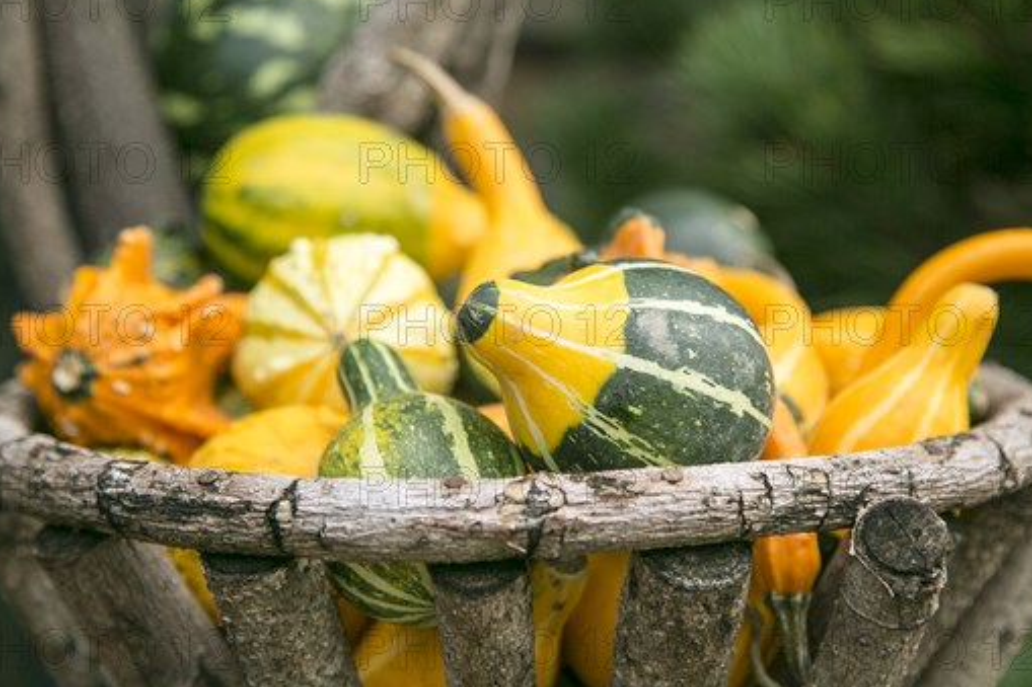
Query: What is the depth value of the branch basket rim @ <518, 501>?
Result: 61.1 centimeters
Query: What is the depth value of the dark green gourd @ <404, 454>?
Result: 66.2 centimeters
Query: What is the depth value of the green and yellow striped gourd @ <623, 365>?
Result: 65.1 centimeters
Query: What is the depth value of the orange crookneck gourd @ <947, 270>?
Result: 79.9 centimeters
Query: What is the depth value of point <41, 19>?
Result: 95.8 centimeters
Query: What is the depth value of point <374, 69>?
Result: 96.6 centimeters
